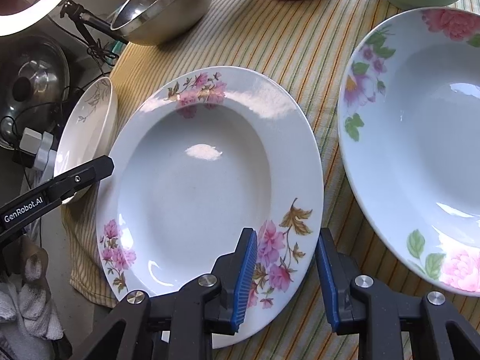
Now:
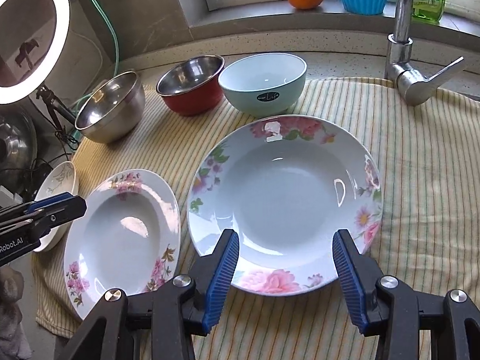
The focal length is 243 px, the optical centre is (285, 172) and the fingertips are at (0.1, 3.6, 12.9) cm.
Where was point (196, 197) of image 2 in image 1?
[353, 111]
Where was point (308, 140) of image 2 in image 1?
out of view
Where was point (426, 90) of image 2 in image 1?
out of view
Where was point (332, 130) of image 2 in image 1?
out of view
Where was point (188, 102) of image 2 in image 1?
out of view
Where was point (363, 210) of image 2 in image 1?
out of view
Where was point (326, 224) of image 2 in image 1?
out of view
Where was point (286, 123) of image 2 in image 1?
[469, 22]
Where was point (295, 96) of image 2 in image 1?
out of view
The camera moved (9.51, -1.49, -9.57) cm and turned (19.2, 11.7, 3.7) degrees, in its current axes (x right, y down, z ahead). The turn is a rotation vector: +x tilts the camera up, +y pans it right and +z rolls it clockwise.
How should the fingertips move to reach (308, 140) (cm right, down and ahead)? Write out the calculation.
Same point in image 1: out of view, so can't triangulate
Depth by eye ≈ 25.1 cm
Right of the camera = (x - centre x) * depth / focal length = (308 - 285) * 25.1 / 243 = 2.4 cm
Down from the camera = (y - centre y) * depth / focal length = (140 - 172) * 25.1 / 243 = -3.3 cm
From the fingertips = (right, down, depth) - fingertips = (2.4, -3.3, 25.1) - (0.1, 3.6, 12.9) = (2.3, -6.9, 12.2) cm
Would the fingertips close on that exact spot? no
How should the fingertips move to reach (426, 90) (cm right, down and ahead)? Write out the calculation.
Same point in image 1: out of view, so can't triangulate
Depth by eye ≈ 26.1 cm
Right of the camera ≈ 18.2 cm
Down from the camera ≈ -10.7 cm
From the fingertips = (right, down, depth) - fingertips = (18.2, -10.7, 26.1) - (0.1, 3.6, 12.9) = (18.1, -14.3, 13.2) cm
Would the fingertips close on that exact spot? no
